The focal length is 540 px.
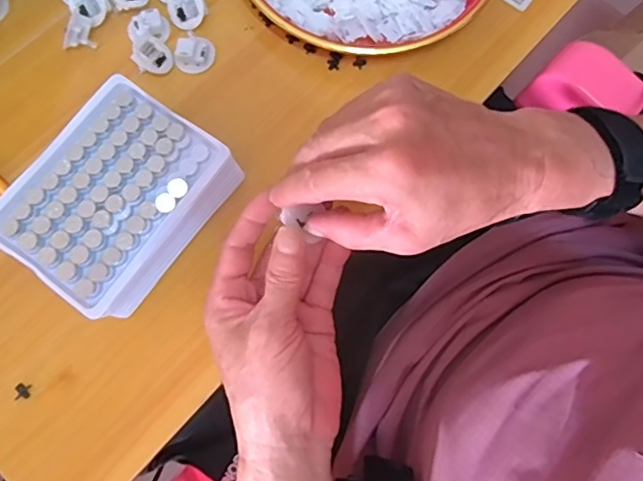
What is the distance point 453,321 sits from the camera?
39.9 cm

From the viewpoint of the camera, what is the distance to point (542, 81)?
441 mm

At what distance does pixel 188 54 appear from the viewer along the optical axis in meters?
0.403

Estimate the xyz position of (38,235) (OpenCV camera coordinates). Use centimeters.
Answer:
(-16.9, -0.4, 32.1)

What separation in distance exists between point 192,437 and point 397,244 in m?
0.221

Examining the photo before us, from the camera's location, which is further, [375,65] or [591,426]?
[375,65]

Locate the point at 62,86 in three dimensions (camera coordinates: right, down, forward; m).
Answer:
(-0.206, -0.122, 0.414)

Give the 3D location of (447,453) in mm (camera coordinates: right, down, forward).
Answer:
(72, 121, 332)

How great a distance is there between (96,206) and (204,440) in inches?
7.43

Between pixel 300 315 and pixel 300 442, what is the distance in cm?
7.3

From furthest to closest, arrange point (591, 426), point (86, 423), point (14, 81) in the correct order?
point (14, 81) → point (86, 423) → point (591, 426)

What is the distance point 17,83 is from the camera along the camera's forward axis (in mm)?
409

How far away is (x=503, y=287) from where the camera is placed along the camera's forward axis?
0.397 metres

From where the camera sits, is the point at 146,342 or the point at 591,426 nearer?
the point at 591,426

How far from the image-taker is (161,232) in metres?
0.338

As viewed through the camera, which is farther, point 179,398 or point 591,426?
point 179,398

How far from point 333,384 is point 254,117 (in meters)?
0.205

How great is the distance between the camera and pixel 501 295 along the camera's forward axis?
0.394 m

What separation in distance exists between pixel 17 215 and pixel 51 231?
2.3cm

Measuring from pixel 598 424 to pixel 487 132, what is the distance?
15.1 cm

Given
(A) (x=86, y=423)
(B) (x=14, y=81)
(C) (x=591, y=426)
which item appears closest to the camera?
(C) (x=591, y=426)

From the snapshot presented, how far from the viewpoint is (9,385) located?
362 millimetres

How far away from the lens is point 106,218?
0.328m
